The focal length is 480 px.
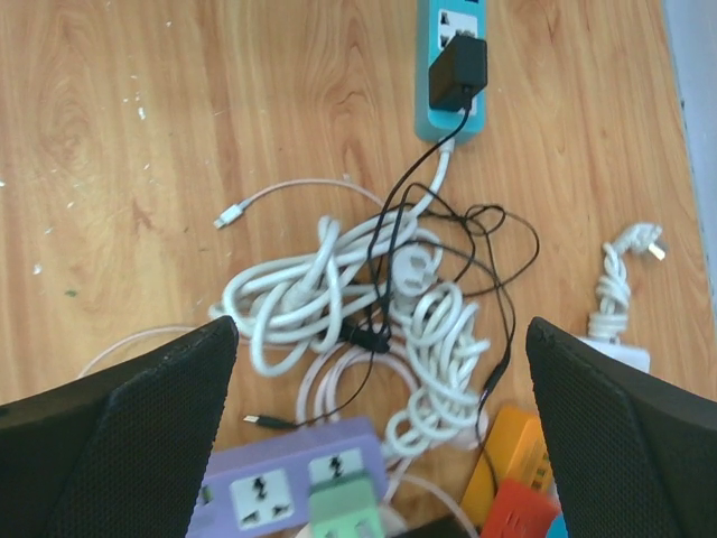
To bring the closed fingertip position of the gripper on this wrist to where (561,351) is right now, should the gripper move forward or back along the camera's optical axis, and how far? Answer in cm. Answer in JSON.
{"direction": "back", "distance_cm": 3.6}

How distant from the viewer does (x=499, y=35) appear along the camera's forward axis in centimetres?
41.8

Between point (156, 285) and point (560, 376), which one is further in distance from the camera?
point (156, 285)

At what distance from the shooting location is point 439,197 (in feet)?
1.251

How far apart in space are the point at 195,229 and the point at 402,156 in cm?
16.9

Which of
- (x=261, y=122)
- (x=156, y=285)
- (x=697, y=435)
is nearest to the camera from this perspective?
(x=697, y=435)

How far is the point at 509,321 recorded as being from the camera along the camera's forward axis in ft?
1.315

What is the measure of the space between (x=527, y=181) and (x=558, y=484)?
342 millimetres

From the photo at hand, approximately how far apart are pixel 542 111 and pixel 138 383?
422 millimetres

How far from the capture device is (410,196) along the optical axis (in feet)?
1.280

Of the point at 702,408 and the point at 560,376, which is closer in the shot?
the point at 702,408

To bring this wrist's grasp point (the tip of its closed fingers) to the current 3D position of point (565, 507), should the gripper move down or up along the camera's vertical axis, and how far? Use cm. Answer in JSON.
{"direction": "down", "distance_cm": 3.8}

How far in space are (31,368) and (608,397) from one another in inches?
13.87

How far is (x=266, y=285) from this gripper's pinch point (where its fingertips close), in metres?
0.177

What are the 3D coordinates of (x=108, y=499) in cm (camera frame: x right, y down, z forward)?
(-4.4, 4.0, 8.8)

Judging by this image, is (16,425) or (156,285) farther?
(156,285)

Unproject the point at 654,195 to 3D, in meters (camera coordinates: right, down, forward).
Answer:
(0.289, -0.072, 0.444)

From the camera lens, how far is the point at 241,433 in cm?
35.1

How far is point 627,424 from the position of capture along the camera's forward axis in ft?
0.261

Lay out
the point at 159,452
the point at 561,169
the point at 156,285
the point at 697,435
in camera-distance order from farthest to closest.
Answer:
the point at 561,169 → the point at 156,285 → the point at 159,452 → the point at 697,435

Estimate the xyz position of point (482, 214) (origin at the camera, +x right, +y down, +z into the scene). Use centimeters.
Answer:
(10.6, -4.6, 40.2)

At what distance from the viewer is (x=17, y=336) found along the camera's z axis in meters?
0.326

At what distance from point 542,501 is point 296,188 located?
27.9 cm

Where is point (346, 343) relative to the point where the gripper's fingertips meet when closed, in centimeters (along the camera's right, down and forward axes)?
(-1.5, 3.8, 22.0)

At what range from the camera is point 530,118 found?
420mm

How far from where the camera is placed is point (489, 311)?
0.397 m

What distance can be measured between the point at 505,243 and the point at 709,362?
0.826ft
